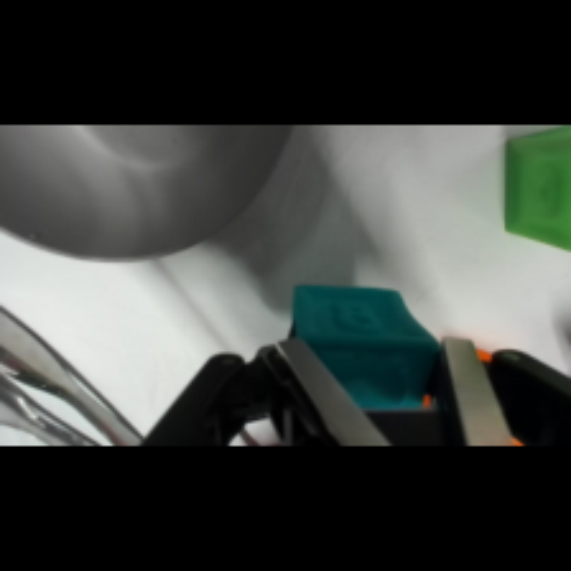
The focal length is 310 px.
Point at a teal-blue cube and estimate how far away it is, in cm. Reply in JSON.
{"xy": [370, 340], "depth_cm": 11.6}
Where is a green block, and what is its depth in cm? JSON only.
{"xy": [539, 166], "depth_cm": 16.4}
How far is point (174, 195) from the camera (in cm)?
17.6
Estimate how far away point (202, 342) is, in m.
0.23
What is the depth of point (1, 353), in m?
0.21
